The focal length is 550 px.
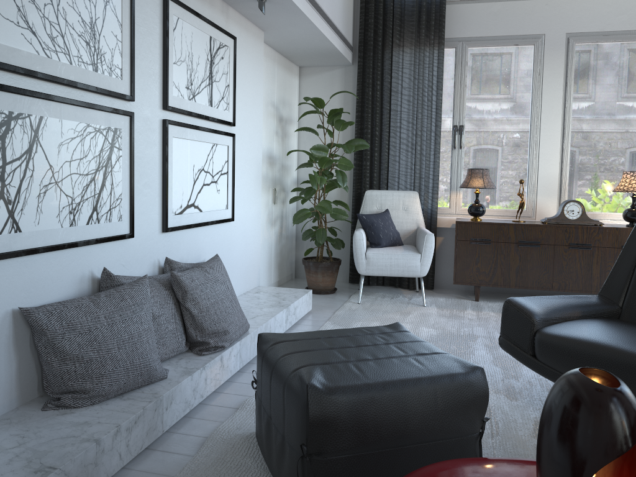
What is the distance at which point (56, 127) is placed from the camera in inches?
73.0

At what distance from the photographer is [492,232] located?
13.4 ft

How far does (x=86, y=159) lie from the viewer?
6.58 ft

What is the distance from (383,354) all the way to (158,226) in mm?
1321

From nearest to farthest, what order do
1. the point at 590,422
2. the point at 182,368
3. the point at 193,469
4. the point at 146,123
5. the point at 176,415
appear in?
1. the point at 590,422
2. the point at 193,469
3. the point at 176,415
4. the point at 182,368
5. the point at 146,123

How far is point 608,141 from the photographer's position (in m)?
4.30

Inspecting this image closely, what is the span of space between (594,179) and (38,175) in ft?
13.2

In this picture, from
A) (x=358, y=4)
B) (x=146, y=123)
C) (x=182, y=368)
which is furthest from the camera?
(x=358, y=4)

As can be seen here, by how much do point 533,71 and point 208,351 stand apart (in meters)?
3.47

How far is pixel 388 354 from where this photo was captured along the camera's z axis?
1.66 m

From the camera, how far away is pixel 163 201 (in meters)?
2.55

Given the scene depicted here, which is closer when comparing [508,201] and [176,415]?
[176,415]

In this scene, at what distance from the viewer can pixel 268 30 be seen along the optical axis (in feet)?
12.1

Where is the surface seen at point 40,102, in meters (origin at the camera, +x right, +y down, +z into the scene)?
(-0.90, -0.37, 1.78)

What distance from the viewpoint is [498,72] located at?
4.48 m

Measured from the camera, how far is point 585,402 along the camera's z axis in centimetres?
79

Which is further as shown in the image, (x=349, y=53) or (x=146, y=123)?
(x=349, y=53)

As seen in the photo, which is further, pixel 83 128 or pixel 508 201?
pixel 508 201

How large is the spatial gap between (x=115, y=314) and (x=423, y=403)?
108 cm

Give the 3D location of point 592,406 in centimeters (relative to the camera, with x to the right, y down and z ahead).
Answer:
(39, 27, 79)

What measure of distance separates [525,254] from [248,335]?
92.1 inches

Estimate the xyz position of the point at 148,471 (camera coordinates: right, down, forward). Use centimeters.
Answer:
(-52, 78, 168)

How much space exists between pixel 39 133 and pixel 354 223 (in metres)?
3.20
